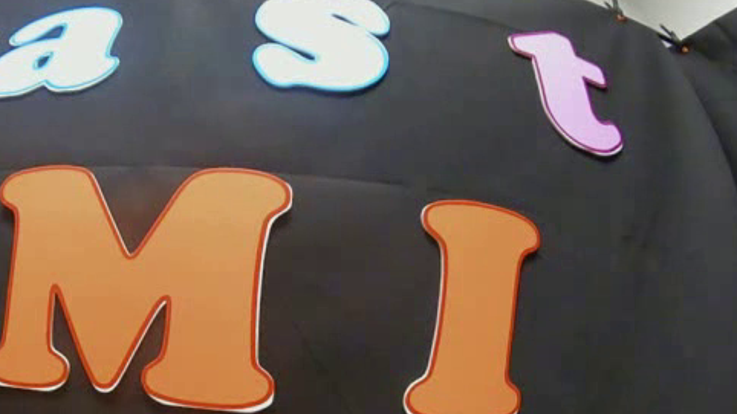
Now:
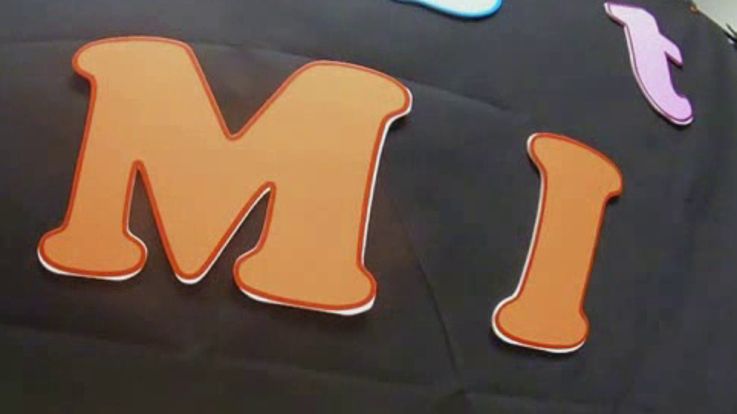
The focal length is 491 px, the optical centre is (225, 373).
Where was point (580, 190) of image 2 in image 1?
[487, 254]
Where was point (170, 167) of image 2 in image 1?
[81, 288]
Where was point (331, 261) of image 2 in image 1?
[228, 364]
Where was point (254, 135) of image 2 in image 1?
[148, 252]
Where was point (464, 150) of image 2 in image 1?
[353, 235]
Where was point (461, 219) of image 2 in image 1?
[356, 306]
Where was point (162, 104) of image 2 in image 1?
[71, 231]
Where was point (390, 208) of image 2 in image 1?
[281, 305]
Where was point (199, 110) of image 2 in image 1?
[102, 234]
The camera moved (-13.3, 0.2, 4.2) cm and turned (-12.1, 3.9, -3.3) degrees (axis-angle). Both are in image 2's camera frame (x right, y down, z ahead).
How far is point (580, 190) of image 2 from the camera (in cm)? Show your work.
In image 1: (487, 254)
Lens distortion: too large to triangulate
Estimated depth ≈ 42.0 cm
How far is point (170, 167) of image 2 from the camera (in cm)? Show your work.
In image 1: (81, 288)
Lens distortion: too large to triangulate
Estimated depth ≈ 44.0 cm
